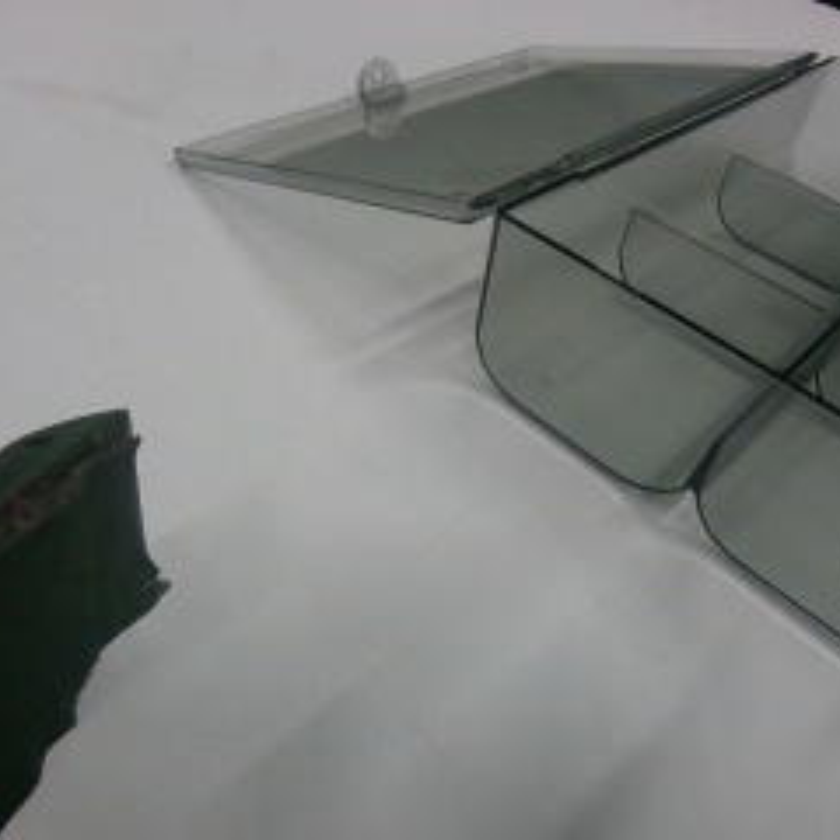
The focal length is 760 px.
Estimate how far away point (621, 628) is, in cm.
14.4
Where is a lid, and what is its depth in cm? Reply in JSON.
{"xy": [439, 148], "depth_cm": 26.7}
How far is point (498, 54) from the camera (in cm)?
34.5
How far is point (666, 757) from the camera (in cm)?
12.8
